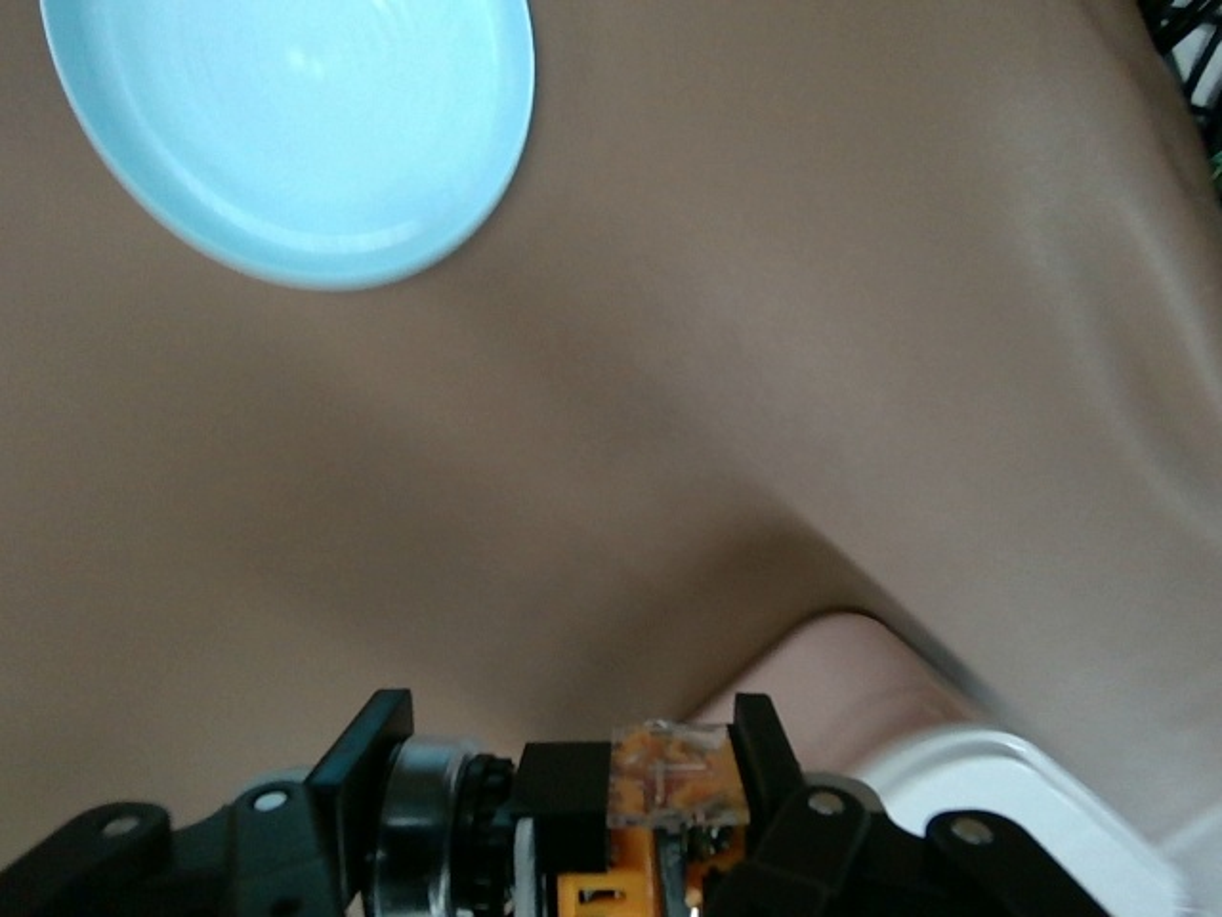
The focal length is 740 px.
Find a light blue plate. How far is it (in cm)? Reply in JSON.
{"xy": [287, 132], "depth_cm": 32.0}
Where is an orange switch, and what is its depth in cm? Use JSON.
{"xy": [661, 784], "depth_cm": 12.8}
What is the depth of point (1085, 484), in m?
0.507
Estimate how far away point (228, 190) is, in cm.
32.5
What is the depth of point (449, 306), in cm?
37.1
